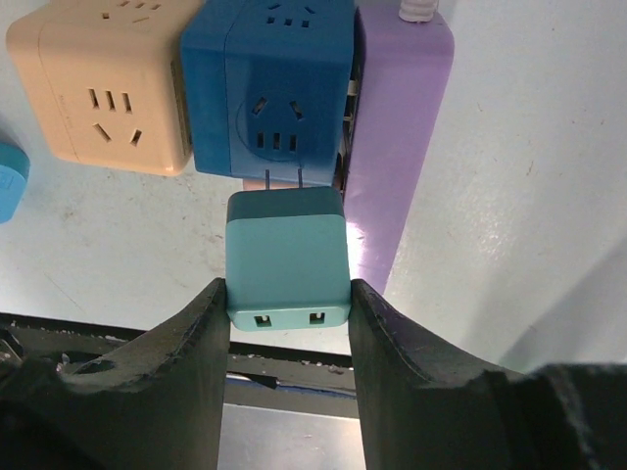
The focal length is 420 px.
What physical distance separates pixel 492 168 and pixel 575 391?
0.227 meters

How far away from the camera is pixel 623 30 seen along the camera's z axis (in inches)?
7.33

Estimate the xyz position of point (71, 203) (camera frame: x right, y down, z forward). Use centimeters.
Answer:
(-16.4, -2.2, 27.5)

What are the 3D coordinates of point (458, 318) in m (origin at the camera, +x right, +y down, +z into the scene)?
(0.118, 0.069, 0.351)

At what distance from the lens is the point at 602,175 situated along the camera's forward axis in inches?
9.49

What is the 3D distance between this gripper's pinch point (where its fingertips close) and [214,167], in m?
0.062

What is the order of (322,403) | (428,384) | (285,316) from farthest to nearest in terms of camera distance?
(322,403), (285,316), (428,384)

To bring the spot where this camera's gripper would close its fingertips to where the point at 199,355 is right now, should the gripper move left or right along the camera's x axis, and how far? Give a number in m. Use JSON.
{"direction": "left", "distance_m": 0.017}

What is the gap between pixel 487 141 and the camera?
0.750 ft

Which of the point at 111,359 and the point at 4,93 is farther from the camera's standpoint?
the point at 4,93

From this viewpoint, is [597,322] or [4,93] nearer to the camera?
[4,93]

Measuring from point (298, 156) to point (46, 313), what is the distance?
34.2 cm

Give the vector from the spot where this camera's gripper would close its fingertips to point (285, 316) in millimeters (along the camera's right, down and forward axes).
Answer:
(-1, 9, -11)

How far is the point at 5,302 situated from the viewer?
0.370 metres

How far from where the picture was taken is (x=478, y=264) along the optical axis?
30.1 centimetres

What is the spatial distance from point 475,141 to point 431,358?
179 mm

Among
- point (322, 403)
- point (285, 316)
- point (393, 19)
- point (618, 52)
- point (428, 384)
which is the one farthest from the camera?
point (322, 403)

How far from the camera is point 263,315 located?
13.7cm

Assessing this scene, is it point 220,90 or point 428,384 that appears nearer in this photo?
point 428,384

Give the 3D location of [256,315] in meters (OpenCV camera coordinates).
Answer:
(-0.019, 0.026, 0.136)

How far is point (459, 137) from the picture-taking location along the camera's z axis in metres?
0.227

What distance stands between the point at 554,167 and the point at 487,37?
9.0 centimetres

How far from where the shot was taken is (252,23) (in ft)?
0.486

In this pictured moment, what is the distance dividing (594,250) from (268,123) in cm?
24.3

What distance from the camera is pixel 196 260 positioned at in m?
0.312

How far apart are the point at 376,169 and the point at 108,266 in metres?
0.242

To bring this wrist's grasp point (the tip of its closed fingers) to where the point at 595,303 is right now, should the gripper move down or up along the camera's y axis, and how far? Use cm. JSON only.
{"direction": "down", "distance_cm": 3.3}
